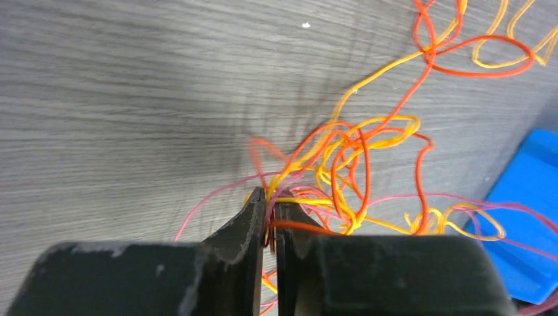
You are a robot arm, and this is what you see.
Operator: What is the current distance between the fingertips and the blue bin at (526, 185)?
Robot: 39.0 centimetres.
